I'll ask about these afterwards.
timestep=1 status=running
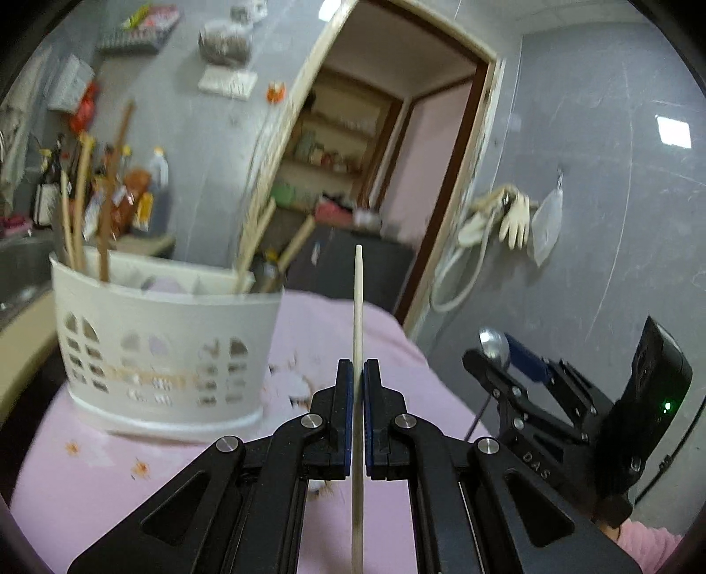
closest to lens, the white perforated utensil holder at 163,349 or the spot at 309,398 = white perforated utensil holder at 163,349
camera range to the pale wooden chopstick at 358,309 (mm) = 143
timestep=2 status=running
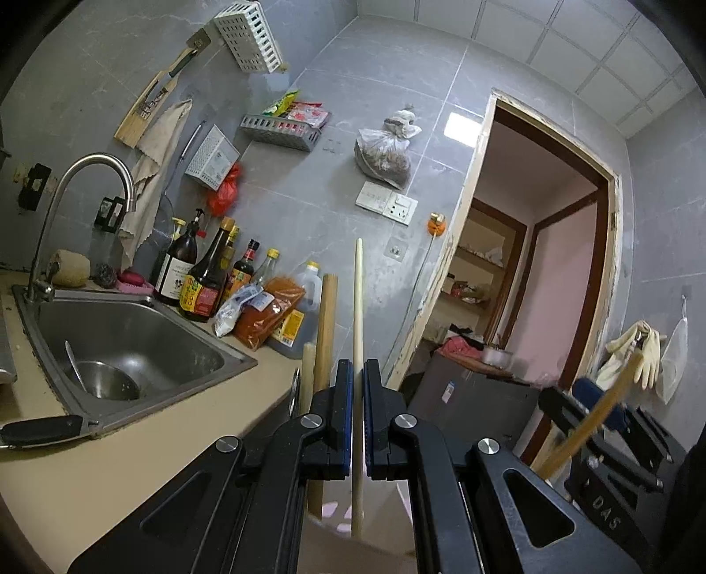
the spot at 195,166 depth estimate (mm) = 586
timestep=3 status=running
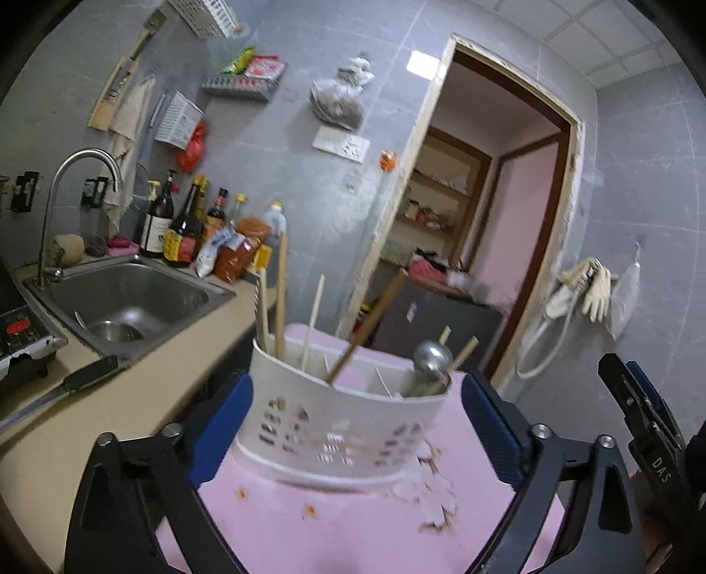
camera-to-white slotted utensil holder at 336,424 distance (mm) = 199
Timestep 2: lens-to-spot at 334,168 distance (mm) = 781
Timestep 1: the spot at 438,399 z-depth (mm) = 349
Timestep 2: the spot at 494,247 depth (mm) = 2060
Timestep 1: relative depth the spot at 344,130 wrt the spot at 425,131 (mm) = 355
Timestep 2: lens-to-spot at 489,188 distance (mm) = 1937
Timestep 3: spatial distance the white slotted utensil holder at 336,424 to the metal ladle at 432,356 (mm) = 119
